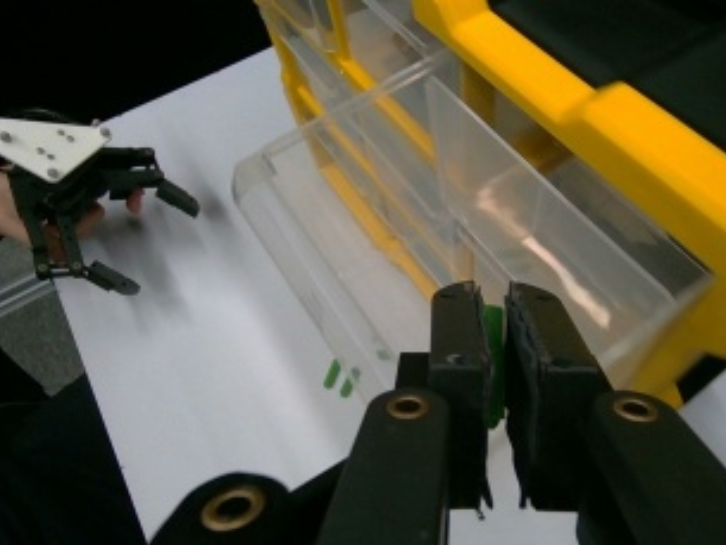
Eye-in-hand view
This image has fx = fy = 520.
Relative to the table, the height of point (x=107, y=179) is 89 mm.
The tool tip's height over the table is 315 mm.
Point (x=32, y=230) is 106 mm above the table.
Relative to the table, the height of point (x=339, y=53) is 225 mm.
